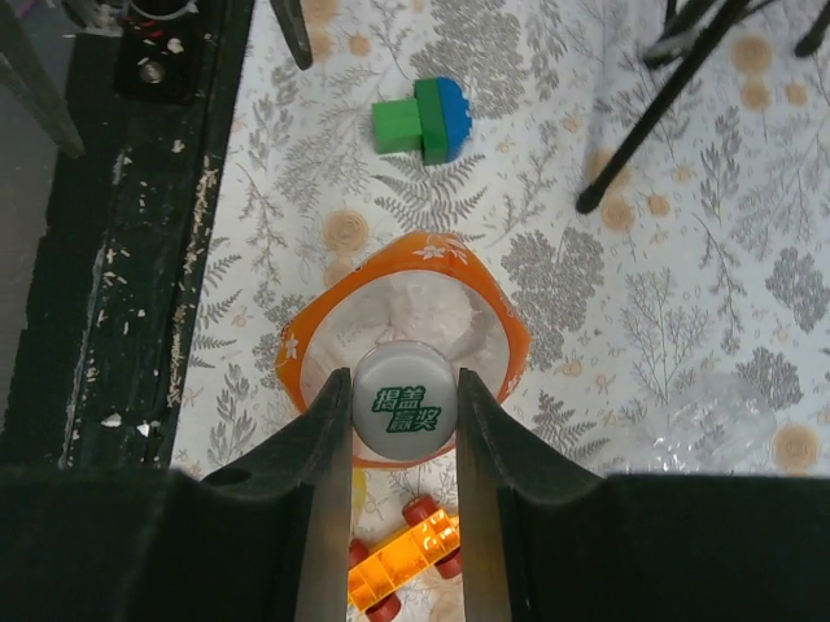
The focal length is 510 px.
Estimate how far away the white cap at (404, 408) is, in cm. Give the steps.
Real size ≈ 3.1 cm
Endpoints: (404, 341), (404, 460)
Apparent size = 460 − 341 = 119 px
Depth = focal length × real size / apparent size = 510 × 3.1 / 119 = 13.3 cm
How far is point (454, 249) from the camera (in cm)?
19.2
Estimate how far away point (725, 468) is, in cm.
42.7
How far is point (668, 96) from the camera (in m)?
0.34
